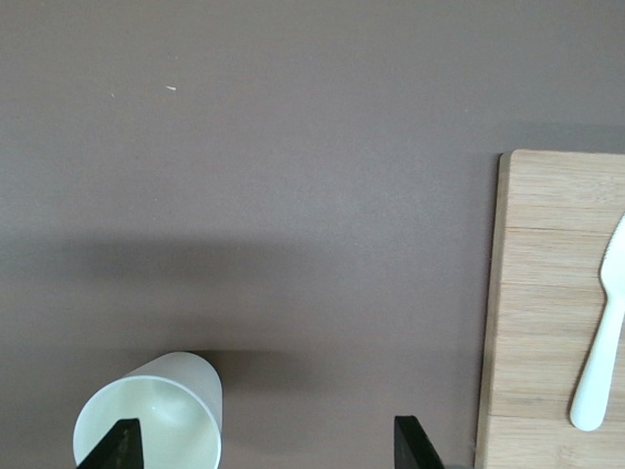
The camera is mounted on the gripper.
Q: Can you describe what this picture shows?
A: A white cup lies on its side near the dark gripper tips, and a white knife rests on a light wooden board at the right.
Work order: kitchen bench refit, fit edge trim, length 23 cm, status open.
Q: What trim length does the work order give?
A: 23 cm
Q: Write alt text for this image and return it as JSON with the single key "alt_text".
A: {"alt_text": "A white cup tipped over on a plain surface, with a white knife on a wooden board to the right"}
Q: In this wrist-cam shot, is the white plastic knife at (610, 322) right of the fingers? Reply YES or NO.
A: YES
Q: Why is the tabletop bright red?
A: The tabletop isn't red; it is a plain grey-brown.
